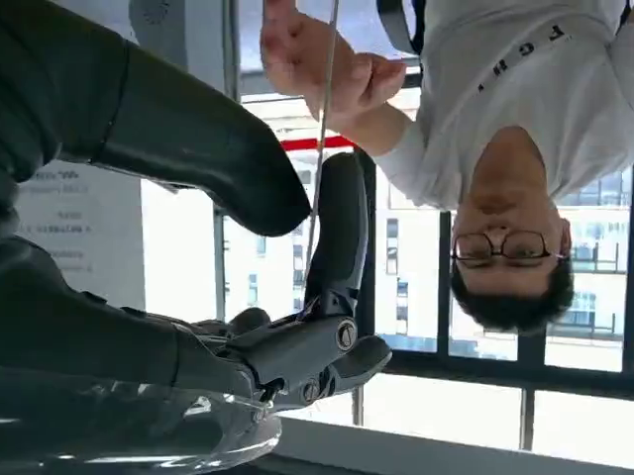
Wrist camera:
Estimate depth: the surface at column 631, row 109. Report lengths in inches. about 27.5 in
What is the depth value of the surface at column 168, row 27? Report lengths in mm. about 1198 mm
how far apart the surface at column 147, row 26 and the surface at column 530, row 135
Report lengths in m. about 1.069 m
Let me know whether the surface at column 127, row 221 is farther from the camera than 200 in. no
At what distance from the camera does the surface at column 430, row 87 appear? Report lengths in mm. about 853 mm
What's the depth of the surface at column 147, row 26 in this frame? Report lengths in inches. about 48.1 in
